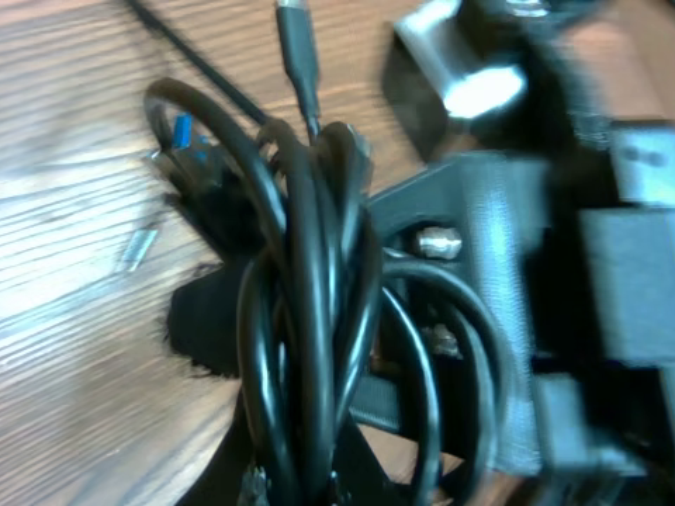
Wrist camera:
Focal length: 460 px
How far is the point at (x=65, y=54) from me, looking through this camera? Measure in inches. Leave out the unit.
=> 10.4
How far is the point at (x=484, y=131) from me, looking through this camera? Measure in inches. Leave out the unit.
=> 5.3
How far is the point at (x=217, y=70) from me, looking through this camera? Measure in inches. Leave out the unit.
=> 12.7
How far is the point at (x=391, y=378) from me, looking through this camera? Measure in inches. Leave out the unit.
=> 3.8
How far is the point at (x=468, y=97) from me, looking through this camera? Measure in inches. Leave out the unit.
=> 5.0
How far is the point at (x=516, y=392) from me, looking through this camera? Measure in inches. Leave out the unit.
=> 3.6
